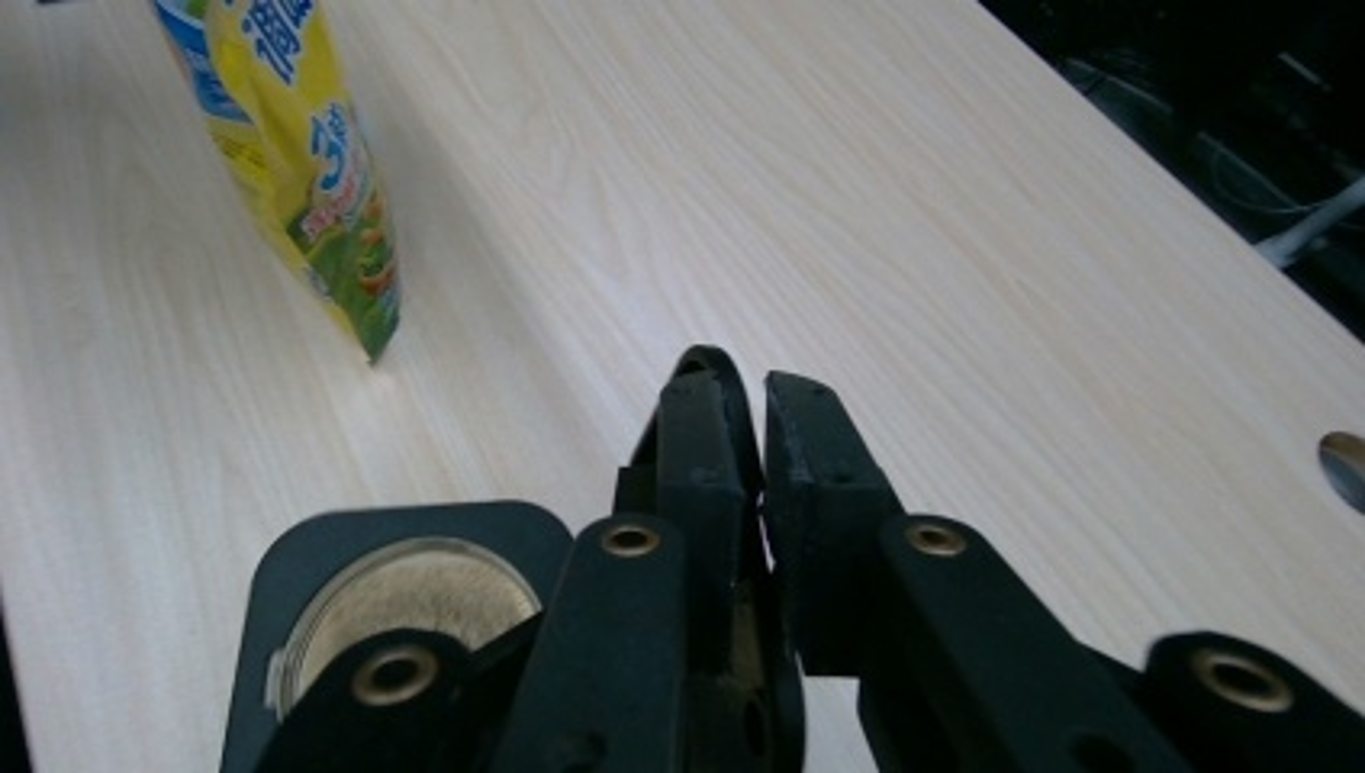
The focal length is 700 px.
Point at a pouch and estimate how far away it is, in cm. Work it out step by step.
Pixel: (304, 178)
Endpoints: (242, 190), (362, 136)
Size in the image = √((362 − 242)² + (190 − 136)²) = 132 px
Real size ≈ 3.9 cm
Distance = focal length × real size / size in the image = 700 × 3.9 / 132 = 20.7 cm
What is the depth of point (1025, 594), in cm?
6.2
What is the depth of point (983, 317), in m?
0.349
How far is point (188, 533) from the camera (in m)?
0.235
